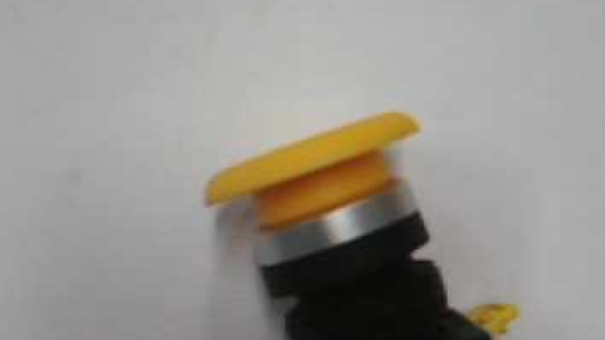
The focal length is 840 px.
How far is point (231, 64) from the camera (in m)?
0.161
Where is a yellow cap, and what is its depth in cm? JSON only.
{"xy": [308, 178], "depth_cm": 12.9}
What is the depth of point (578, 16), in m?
0.168
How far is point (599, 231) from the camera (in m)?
0.167
